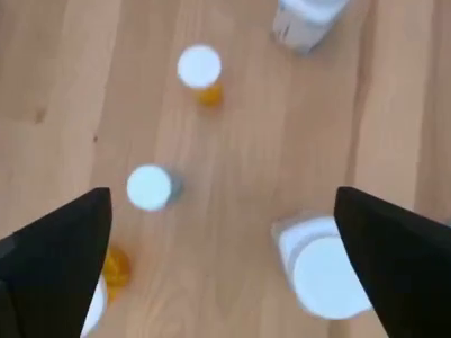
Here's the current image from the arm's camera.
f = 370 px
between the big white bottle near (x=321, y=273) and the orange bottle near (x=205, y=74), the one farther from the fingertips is the orange bottle.
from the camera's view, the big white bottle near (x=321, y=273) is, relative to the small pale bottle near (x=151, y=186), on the right.
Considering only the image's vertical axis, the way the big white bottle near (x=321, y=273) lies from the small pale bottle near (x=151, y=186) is down.
